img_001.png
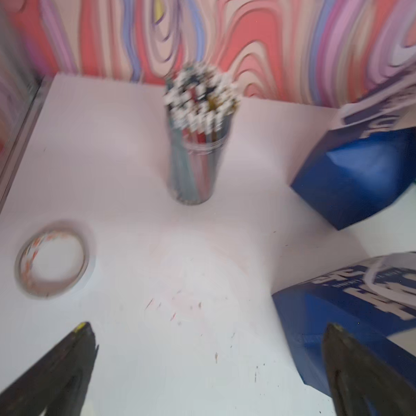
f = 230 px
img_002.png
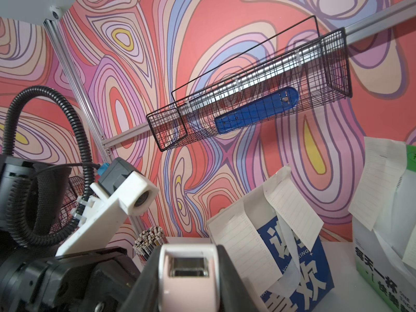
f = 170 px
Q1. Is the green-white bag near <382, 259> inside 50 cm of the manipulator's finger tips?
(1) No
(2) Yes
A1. (2) Yes

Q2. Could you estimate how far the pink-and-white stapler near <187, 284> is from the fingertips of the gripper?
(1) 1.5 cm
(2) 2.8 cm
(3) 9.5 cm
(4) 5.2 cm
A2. (1) 1.5 cm

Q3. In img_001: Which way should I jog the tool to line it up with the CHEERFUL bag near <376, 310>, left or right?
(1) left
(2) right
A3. (2) right

